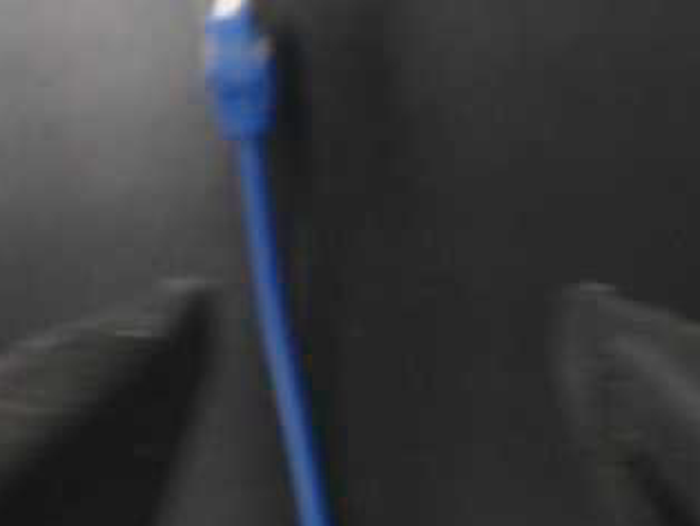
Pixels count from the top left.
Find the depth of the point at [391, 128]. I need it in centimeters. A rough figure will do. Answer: 28 centimeters
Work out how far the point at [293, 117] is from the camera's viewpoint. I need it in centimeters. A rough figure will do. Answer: 28 centimeters
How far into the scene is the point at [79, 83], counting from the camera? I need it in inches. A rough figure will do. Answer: 11 inches
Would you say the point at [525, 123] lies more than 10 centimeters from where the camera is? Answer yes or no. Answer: Yes
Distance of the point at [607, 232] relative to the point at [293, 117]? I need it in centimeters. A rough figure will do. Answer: 6 centimeters
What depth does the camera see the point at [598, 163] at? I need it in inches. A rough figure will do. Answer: 11 inches
